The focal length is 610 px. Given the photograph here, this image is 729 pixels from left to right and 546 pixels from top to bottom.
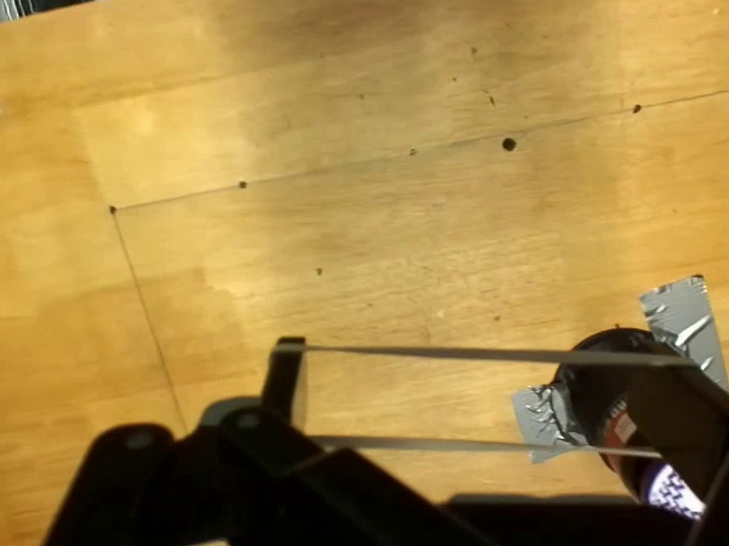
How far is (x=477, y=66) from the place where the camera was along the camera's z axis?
0.43 m

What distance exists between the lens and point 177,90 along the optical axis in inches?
17.33

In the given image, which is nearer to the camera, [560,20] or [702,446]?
[702,446]

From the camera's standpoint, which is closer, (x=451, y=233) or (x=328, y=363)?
(x=451, y=233)

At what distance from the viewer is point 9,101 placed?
17.51 inches

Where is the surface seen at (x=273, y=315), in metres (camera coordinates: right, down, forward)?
(-0.073, 0.034, 0.489)

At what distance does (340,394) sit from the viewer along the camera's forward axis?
1.669 ft

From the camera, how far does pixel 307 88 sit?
438mm

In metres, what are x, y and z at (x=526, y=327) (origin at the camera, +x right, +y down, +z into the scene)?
(0.129, 0.043, 0.487)

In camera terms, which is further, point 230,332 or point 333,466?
point 230,332

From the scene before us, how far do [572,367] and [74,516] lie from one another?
1.490 feet

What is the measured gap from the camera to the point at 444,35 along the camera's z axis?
1.396ft

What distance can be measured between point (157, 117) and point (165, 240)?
0.09 metres

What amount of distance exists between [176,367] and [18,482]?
7.47 inches

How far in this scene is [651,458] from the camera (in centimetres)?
38.6

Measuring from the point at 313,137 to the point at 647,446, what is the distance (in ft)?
1.00

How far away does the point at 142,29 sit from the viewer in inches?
16.88
